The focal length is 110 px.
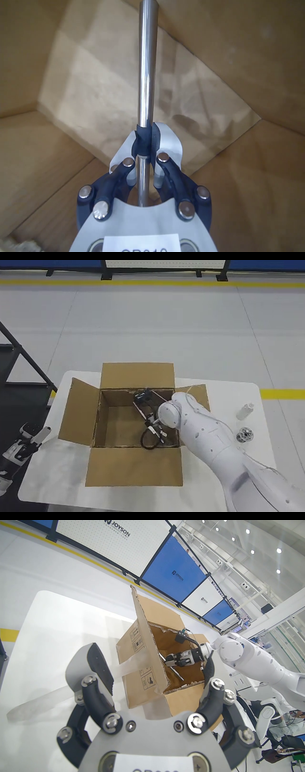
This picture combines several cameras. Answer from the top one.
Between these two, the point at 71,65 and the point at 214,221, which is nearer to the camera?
the point at 214,221

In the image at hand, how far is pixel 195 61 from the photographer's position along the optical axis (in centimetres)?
12.9

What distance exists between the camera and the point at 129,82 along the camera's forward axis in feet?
0.51

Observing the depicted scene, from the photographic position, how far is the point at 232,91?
0.430 feet

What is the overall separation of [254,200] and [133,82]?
0.582 ft

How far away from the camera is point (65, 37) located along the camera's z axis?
151 millimetres

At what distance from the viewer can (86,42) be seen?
148mm

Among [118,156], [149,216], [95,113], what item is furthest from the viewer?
[95,113]

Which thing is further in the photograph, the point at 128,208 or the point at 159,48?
the point at 159,48

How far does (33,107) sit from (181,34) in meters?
0.26

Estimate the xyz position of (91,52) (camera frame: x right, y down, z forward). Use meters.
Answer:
(-0.076, -0.095, 0.151)

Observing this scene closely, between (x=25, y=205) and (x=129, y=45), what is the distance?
0.23 meters

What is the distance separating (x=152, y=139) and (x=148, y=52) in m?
0.07

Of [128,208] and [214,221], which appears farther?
[214,221]

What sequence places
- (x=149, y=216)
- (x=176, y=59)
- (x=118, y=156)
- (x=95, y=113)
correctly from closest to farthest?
(x=149, y=216), (x=118, y=156), (x=176, y=59), (x=95, y=113)

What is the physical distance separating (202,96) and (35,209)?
0.812ft

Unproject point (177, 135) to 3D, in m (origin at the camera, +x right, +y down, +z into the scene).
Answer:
(0.043, 0.017, 0.165)

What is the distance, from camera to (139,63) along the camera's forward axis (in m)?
0.09

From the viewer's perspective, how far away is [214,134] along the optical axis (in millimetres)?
153

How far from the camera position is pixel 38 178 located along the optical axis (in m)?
0.15

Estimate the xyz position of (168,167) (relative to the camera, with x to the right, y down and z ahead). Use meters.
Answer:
(0.014, 0.029, 0.077)

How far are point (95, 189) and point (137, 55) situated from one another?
5.68 inches

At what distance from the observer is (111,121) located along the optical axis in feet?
0.59
